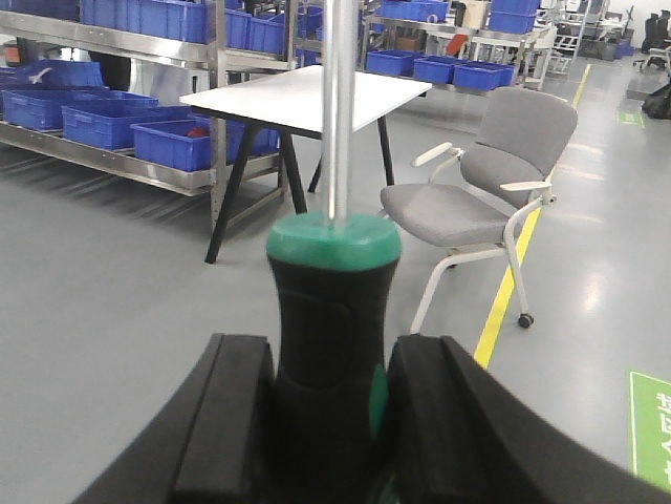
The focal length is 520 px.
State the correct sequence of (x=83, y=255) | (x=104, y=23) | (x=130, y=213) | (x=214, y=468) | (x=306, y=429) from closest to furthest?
(x=214, y=468)
(x=306, y=429)
(x=83, y=255)
(x=104, y=23)
(x=130, y=213)

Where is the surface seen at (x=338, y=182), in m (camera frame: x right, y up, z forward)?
(0.001, 0.010, 0.098)

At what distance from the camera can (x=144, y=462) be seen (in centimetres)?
7.1

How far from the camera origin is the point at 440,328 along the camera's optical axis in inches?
75.48

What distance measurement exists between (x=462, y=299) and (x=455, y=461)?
2.10 meters

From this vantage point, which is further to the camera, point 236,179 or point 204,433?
point 236,179

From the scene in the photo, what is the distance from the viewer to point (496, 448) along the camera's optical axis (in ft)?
0.24

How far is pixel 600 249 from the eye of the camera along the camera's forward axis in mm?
2618

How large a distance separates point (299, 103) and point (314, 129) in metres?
0.34

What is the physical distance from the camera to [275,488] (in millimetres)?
98

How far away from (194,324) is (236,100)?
2.747ft

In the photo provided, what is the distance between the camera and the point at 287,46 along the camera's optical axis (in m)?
2.54

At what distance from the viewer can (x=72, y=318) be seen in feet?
5.96

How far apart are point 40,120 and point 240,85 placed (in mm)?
1119

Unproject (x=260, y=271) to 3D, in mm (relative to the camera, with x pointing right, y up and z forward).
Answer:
(-308, -155, 2185)

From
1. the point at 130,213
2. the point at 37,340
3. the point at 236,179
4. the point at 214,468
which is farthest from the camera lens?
the point at 130,213

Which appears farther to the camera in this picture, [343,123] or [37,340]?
[37,340]

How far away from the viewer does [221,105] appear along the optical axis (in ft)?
6.13

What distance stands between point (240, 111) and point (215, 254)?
0.67m

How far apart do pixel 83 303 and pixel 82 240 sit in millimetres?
504

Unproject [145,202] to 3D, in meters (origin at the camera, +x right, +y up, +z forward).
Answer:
(-0.983, 0.170, 2.722)

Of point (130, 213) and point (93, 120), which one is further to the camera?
point (130, 213)

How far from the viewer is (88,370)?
5.242ft
